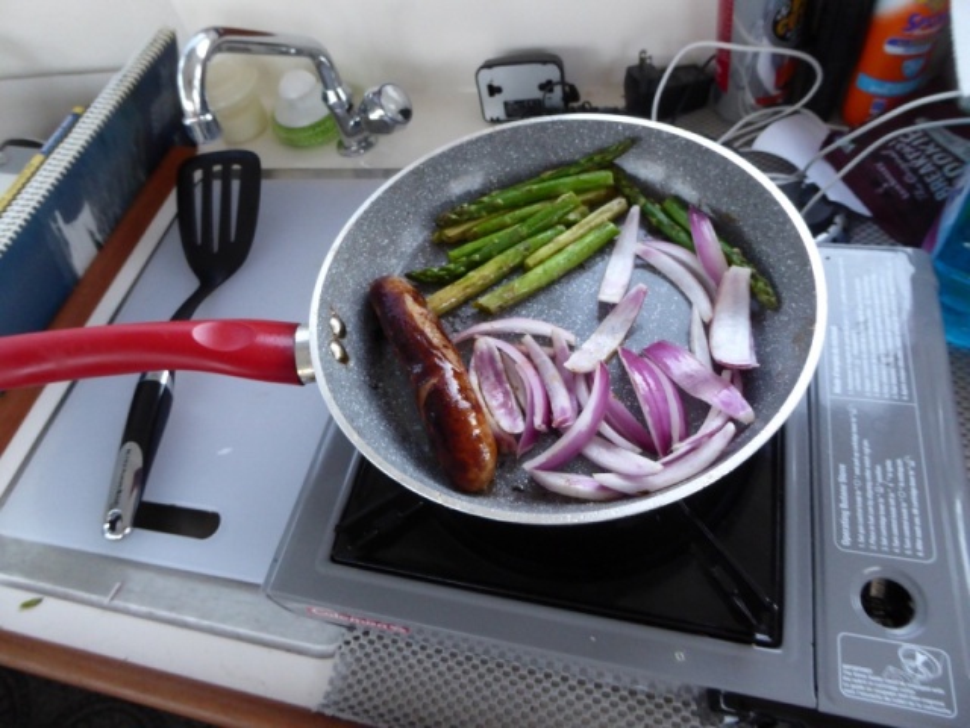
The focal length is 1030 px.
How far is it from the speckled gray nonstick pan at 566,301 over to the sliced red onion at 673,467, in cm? 14.3 cm
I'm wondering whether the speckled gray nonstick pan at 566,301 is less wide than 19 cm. no
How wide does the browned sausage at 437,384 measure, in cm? 2.8 cm
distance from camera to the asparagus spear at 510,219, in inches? 24.5 in
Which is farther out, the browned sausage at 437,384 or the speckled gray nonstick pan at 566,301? the speckled gray nonstick pan
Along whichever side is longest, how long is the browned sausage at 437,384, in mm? 116 mm
